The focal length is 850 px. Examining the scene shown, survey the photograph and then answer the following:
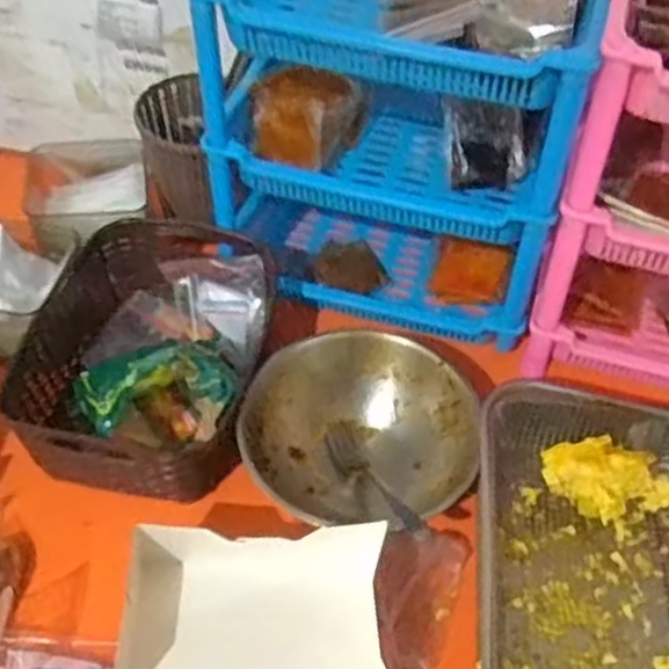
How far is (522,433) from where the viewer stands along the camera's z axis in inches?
28.14

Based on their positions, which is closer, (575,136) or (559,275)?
(575,136)

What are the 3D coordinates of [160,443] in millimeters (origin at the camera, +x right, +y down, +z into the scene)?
(-149, 94, 739)

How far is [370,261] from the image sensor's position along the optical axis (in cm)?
90.9

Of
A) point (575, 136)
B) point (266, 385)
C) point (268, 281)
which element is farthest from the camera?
point (268, 281)

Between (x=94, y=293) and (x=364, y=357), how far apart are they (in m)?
0.262

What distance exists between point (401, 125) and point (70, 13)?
0.360 metres

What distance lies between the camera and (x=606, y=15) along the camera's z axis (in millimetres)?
609

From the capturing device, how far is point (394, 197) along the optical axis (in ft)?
2.509

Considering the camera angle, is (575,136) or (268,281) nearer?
(575,136)

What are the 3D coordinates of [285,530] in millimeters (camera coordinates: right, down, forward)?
(-41, 168, 727)

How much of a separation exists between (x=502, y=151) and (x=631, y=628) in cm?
43.2

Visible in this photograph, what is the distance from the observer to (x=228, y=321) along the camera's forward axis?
82.5cm

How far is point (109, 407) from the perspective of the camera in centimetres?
66.1

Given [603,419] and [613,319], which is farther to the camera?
[613,319]

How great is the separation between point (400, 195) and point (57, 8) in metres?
0.418

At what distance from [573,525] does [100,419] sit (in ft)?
1.261

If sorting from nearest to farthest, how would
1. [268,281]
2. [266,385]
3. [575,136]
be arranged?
[575,136] < [266,385] < [268,281]

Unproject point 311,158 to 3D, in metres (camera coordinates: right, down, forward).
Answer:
(-0.020, -0.158, 0.774)

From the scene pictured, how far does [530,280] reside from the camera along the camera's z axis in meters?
0.744

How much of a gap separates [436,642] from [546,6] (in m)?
0.477

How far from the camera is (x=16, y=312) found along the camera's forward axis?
754 mm

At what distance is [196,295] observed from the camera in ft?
2.740
